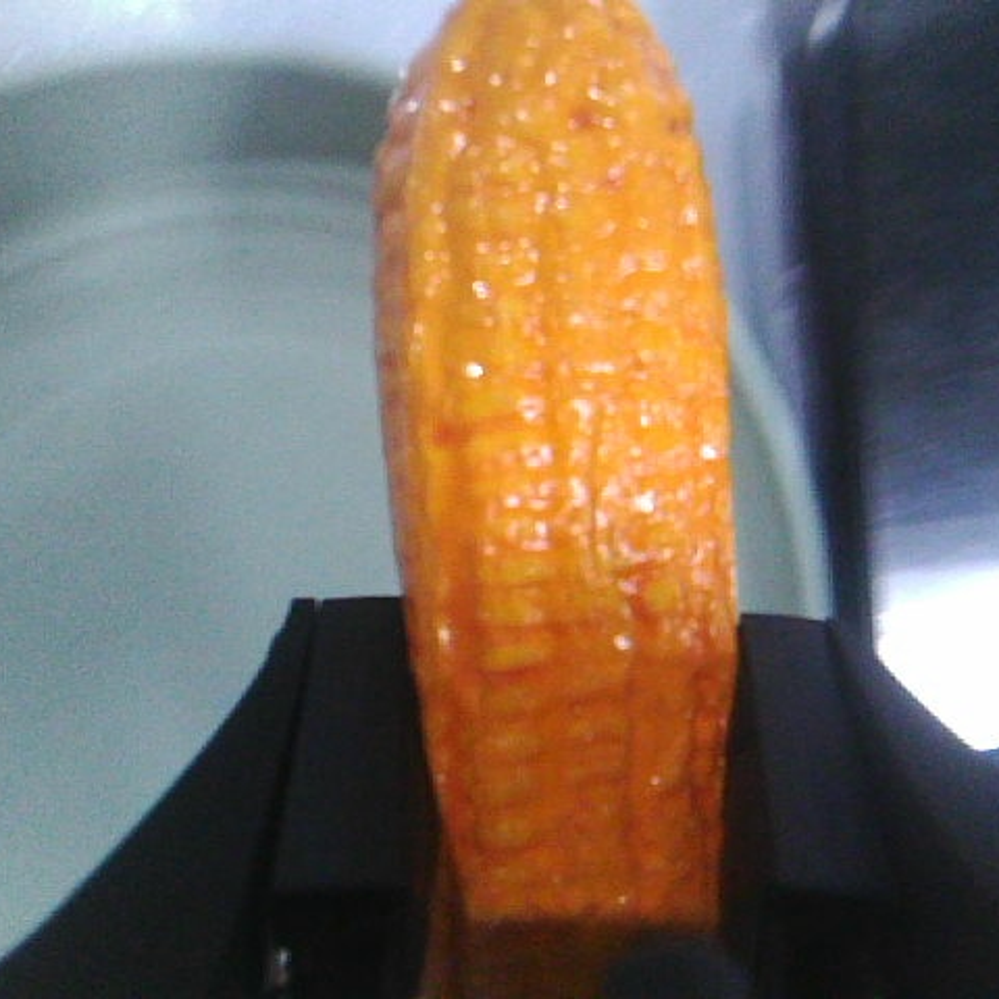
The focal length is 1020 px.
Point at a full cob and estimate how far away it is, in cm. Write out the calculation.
Position in the image: (565, 479)
Edges: (393, 506), (732, 495)
Span in pixels = √((732 − 393)² + (506 − 495)²) = 339 px
Actual span ≈ 3.3 cm
Distance from the camera = focal length × actual span / span in pixels = 1020 × 3.3 / 339 = 9.9 cm
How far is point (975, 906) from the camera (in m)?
0.07
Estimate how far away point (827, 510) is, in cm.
17.3
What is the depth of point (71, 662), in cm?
17.2
